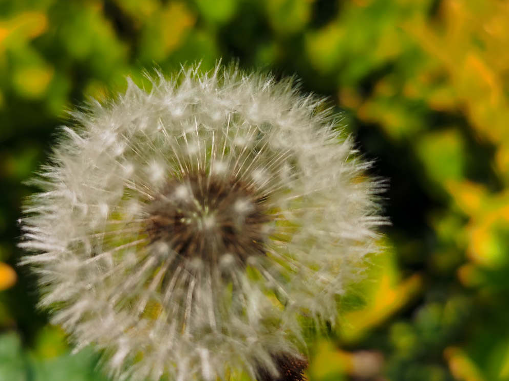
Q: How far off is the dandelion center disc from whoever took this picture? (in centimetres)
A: Looks like 11.6 cm.
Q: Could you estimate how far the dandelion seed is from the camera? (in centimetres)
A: I'd say 11.6 cm.
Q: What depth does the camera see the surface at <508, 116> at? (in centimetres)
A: Approximately 19.5 cm.
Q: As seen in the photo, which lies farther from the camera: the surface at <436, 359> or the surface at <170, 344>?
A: The surface at <436, 359> is more distant.
